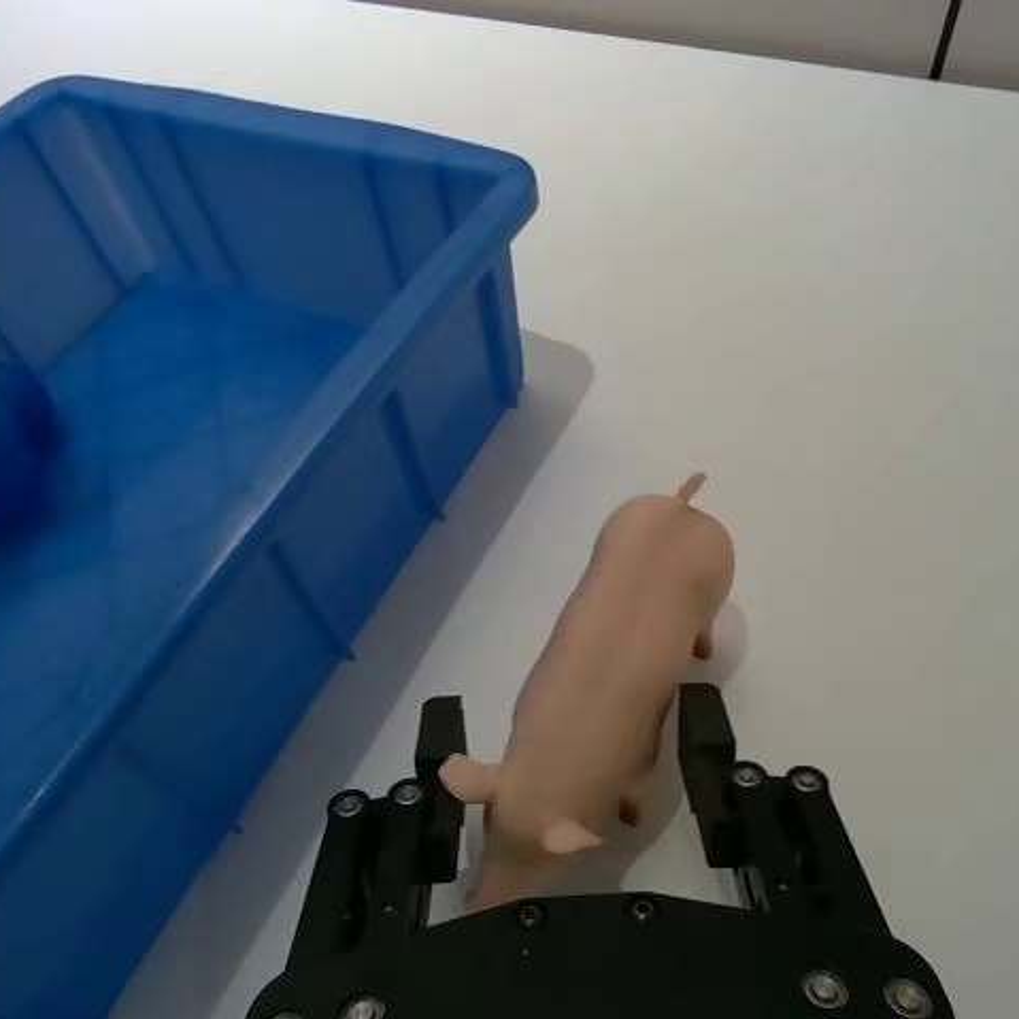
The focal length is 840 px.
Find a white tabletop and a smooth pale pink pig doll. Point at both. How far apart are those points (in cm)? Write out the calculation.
White tabletop: at (977, 343), depth ≈ 26.4 cm
Smooth pale pink pig doll: at (620, 626), depth ≈ 16.1 cm
Difference across the image ≈ 14.4 cm
Depth difference = 26.4 - 16.1 = 10.3 cm
Total distance = √(difference across the image² + depth difference²) = √(14.4² + 10.3²) = 17.7 cm
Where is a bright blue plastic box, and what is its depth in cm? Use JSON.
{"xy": [405, 407], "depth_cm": 19.7}
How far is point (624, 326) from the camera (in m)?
0.283
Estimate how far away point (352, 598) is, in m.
0.210
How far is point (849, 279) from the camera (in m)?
0.287
